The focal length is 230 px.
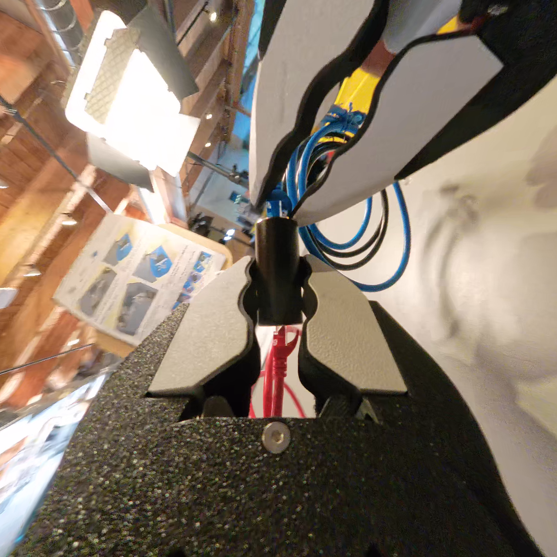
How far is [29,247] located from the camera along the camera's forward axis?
2692mm

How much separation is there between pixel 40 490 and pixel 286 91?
7938mm

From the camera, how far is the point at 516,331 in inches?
5.30

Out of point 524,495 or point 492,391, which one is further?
point 492,391

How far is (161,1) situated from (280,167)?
16.806 feet

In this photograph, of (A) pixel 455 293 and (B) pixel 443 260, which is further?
(B) pixel 443 260

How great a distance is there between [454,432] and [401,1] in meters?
0.14

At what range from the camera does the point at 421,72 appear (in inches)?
3.01

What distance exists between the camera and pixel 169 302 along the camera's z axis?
0.58 metres

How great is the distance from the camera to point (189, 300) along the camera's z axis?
1.914 feet

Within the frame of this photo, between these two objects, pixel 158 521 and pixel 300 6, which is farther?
pixel 300 6

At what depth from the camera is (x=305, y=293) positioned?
0.337ft

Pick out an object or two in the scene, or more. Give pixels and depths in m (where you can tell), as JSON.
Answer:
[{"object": "red ethernet cord", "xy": [278, 361]}, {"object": "black cylindrical coupler", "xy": [278, 272], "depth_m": 0.110}, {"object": "printed instruction sheet", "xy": [135, 277], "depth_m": 0.585}, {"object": "white table", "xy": [452, 271], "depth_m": 0.189}]

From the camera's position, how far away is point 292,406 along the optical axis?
12.45 inches

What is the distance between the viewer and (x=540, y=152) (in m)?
0.17

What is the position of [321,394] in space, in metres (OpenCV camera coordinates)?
(0.013, 0.036, 0.072)

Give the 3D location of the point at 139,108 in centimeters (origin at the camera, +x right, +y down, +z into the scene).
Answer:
(-33.2, -40.6, 55.8)

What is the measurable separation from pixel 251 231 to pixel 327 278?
12.705ft
